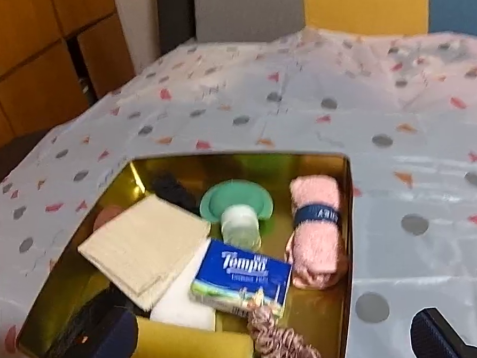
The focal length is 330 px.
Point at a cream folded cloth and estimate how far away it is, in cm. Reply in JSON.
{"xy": [146, 248], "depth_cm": 27.5}
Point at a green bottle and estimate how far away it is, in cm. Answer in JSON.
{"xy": [241, 222], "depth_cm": 30.3}
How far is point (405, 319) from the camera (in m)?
0.255
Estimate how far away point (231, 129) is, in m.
0.505
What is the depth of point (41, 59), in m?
0.849
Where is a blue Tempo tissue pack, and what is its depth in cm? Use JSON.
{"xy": [244, 275], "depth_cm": 25.7}
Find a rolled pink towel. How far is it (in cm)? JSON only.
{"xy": [316, 232], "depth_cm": 28.3}
